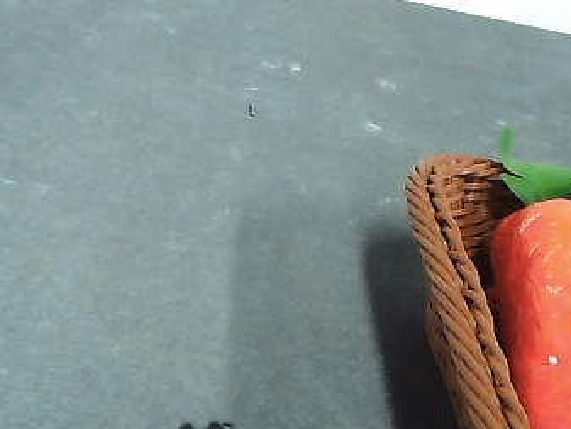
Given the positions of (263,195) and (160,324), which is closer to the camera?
(160,324)

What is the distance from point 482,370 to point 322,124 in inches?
10.97

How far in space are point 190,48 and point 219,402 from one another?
318 millimetres

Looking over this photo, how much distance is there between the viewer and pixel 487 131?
53.1 centimetres

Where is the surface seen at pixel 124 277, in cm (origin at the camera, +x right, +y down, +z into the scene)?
(-6.8, 2.6, 31.9)

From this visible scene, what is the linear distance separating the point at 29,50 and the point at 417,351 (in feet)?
0.998

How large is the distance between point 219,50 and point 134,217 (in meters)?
0.222

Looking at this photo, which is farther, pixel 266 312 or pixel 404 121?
pixel 404 121

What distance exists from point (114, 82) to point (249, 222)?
0.490 feet

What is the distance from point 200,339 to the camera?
11.80 inches

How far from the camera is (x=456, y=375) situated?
0.772 feet

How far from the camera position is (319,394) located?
29.1 cm

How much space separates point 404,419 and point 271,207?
139 millimetres

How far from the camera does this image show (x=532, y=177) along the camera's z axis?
0.328 meters

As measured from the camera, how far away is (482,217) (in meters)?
0.336

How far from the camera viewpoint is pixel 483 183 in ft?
1.091

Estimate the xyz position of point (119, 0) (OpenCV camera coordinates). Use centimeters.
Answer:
(-12.4, -16.0, 57.8)

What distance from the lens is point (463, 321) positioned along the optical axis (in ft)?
0.793

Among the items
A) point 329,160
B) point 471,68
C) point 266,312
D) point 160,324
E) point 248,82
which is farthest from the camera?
point 471,68

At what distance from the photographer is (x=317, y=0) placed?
2.236 ft

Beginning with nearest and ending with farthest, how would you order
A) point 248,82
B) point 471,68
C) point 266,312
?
1. point 266,312
2. point 248,82
3. point 471,68

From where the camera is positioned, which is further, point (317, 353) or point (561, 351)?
point (317, 353)

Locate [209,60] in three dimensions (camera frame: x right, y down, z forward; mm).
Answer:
(-52, -104, 523)
